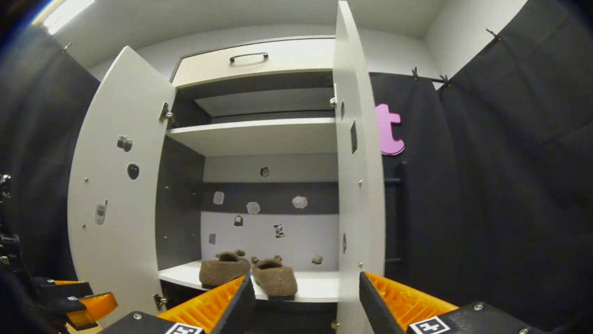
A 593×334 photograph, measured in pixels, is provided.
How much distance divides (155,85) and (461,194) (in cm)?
120.8

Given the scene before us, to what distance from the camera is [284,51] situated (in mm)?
555

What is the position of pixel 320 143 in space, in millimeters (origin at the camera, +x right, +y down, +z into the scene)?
(73, -80, 656)

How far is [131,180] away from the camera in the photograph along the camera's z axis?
0.404 meters

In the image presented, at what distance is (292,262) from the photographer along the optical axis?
739mm

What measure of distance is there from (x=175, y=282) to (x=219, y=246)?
12.76 inches

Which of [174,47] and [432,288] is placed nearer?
[432,288]

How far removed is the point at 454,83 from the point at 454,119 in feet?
0.768

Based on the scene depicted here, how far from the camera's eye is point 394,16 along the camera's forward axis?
1.434m

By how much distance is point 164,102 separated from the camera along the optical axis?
0.511 m

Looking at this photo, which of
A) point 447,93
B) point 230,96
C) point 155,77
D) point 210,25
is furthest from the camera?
point 210,25

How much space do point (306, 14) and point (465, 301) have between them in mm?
2575

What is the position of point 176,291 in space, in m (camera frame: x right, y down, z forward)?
(-0.372, 0.430, 0.502)

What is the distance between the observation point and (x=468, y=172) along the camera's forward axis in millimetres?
762

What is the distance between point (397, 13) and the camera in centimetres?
139.0

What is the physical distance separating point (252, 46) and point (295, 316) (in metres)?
1.028

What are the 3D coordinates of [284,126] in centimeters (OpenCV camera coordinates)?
(-2.9, -11.0, 52.4)

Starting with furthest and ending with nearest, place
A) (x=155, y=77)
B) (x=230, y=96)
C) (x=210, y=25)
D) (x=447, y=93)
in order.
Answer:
(x=210, y=25) → (x=447, y=93) → (x=230, y=96) → (x=155, y=77)

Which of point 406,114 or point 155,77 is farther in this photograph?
point 406,114

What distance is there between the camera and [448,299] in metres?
0.604

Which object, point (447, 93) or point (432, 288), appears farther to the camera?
point (447, 93)

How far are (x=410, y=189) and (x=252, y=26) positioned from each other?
7.060 feet

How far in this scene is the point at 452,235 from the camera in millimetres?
711
